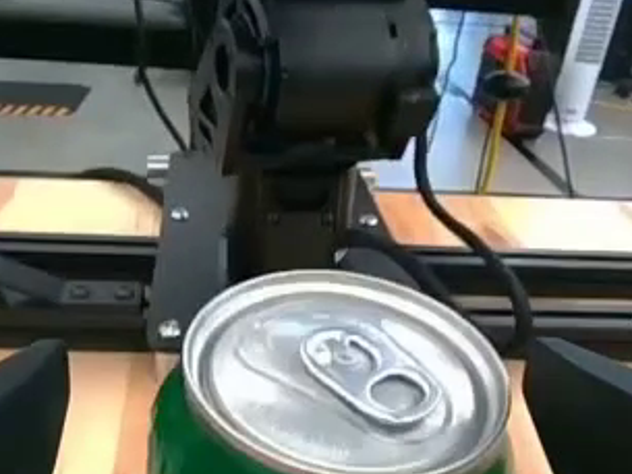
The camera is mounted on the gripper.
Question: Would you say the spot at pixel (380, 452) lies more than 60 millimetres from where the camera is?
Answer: Yes

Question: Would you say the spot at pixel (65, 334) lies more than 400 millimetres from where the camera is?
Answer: No

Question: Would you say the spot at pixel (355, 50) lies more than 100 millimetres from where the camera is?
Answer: Yes

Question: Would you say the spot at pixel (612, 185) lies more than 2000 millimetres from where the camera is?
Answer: Yes

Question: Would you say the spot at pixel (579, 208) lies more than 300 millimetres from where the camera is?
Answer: Yes

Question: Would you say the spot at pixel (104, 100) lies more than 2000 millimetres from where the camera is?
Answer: Yes

